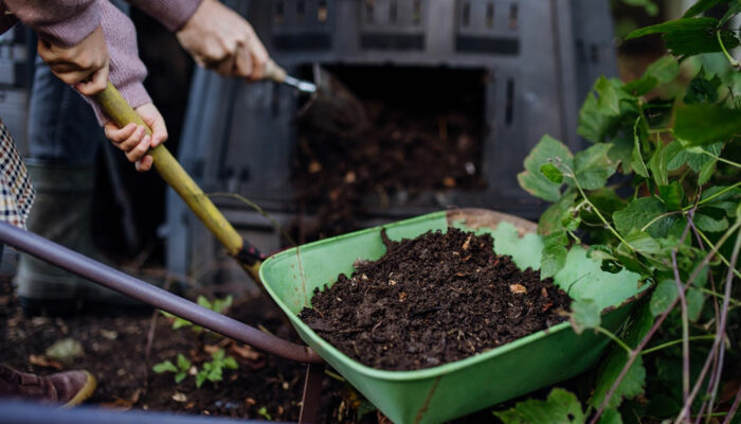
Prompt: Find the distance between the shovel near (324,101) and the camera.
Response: 4.5 feet

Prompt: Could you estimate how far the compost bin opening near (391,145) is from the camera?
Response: 4.9 feet

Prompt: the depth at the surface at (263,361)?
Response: 4.0 feet

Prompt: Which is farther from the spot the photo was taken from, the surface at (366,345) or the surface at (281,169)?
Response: the surface at (281,169)

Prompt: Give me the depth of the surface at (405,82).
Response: 5.0 feet

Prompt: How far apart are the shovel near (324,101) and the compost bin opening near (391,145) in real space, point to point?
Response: 0.6 feet

